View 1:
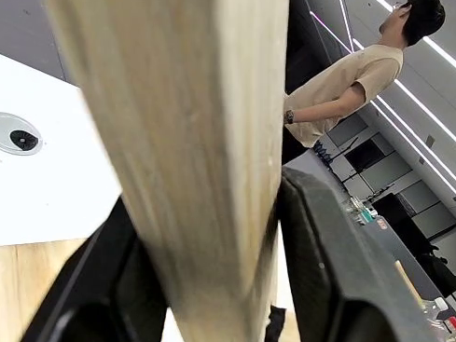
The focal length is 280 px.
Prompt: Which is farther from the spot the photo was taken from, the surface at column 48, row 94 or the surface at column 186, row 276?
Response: It would be the surface at column 48, row 94.

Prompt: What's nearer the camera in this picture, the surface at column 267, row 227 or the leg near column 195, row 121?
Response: Going with the leg near column 195, row 121.

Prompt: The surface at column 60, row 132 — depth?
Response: 37.2 cm, roughly.

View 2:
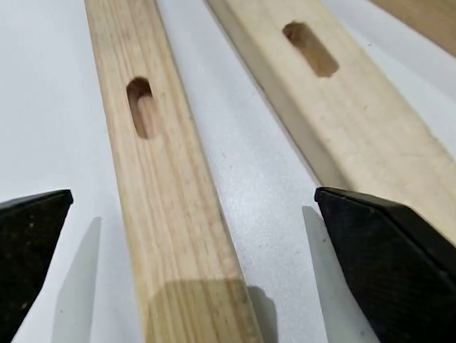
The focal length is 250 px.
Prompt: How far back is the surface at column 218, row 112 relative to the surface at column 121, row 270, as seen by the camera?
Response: Estimated 2.9 cm.

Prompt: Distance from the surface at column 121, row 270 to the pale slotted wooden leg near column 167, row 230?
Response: It's about 3.7 cm.

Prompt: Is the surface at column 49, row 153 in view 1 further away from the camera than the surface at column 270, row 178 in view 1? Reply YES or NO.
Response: YES

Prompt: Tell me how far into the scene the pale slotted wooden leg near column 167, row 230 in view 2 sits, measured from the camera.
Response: Somewhere near 8.8 cm.

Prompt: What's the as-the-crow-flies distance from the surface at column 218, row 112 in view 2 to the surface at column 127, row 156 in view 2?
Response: That's roughly 5.3 cm.

